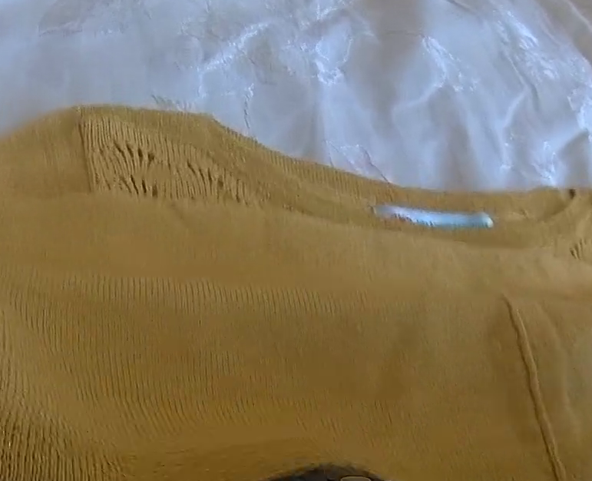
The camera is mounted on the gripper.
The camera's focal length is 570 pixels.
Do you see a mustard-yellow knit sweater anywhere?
Yep
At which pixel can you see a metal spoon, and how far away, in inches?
Metal spoon not found
